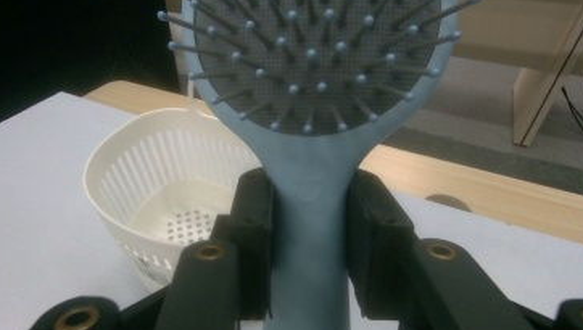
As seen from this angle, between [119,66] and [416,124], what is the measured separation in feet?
4.366

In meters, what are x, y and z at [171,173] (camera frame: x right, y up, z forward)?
(-0.108, -0.007, 0.308)

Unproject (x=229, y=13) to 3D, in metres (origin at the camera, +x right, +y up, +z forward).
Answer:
(-0.015, 0.036, 0.083)

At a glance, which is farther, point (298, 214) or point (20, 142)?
point (20, 142)

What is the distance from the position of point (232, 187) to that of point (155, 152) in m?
0.073

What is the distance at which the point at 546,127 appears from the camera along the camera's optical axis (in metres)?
1.627

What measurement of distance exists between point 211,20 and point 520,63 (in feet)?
5.360

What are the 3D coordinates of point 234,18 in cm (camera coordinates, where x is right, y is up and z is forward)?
(-1.4, 3.5, 8.3)

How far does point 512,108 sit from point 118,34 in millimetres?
1830

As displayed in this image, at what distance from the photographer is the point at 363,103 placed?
0.084 metres

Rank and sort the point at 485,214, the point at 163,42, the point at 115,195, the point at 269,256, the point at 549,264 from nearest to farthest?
the point at 269,256 → the point at 115,195 → the point at 549,264 → the point at 485,214 → the point at 163,42

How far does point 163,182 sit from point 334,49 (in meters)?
0.260

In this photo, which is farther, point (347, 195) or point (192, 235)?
point (192, 235)

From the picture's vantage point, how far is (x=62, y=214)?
1.076 feet

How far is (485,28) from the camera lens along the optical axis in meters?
1.384

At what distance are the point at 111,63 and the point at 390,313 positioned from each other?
1.560 m

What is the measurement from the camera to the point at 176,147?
0.976 ft

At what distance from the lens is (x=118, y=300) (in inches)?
10.26

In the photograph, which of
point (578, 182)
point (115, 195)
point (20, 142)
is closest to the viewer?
point (115, 195)

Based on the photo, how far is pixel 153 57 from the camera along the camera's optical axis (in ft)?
5.068

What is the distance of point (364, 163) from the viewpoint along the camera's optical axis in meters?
0.423

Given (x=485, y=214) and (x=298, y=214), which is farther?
(x=485, y=214)

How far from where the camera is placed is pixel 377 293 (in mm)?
79
